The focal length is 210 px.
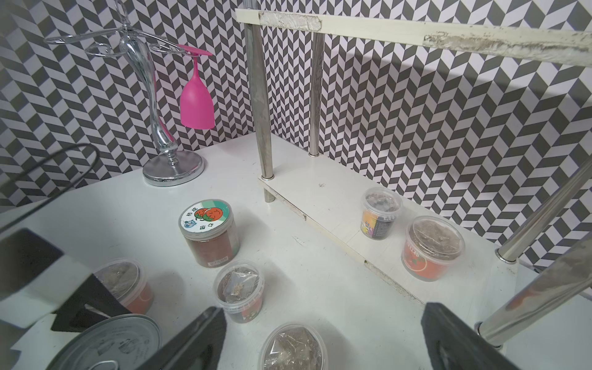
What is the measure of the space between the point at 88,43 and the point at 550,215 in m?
0.89

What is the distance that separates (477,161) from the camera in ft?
1.35

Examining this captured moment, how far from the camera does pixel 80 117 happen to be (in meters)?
0.48

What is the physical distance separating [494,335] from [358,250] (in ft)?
0.58

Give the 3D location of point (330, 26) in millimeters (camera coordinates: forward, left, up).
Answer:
(216, -20, 164)

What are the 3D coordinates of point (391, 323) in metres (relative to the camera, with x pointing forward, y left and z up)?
(0.321, -0.124, -0.189)

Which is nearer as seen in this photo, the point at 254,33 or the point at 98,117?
the point at 254,33

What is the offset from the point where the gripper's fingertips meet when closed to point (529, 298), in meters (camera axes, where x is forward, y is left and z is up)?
(0.099, -0.200, -0.041)

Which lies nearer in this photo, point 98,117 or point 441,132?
point 441,132

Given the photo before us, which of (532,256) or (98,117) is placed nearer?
(532,256)

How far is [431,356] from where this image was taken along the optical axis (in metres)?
0.08

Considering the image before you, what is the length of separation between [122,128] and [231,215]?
1.467 feet

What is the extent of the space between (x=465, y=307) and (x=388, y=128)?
0.37 m

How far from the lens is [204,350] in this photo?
0.267 ft

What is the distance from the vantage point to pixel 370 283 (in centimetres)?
36.7

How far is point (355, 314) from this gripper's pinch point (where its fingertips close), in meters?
0.27

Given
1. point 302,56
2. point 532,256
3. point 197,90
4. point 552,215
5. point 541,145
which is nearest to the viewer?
point 552,215

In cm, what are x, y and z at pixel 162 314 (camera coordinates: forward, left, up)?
(31.5, 22.7, -17.3)

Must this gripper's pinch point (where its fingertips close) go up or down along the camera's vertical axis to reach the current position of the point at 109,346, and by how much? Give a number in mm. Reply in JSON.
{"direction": "down", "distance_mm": 78}

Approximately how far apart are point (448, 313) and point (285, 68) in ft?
2.37

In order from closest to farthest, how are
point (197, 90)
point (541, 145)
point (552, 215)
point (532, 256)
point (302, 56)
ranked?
1. point (552, 215)
2. point (541, 145)
3. point (532, 256)
4. point (197, 90)
5. point (302, 56)

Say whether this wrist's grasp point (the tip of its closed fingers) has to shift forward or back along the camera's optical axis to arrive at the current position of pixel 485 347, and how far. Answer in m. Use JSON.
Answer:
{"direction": "back", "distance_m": 0.031}

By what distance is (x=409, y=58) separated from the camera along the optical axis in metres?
0.42

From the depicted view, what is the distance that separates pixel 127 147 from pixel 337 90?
0.60 metres

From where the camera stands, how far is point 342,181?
47.7 centimetres

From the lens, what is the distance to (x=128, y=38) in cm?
41.0

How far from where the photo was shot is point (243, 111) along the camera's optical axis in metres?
0.77
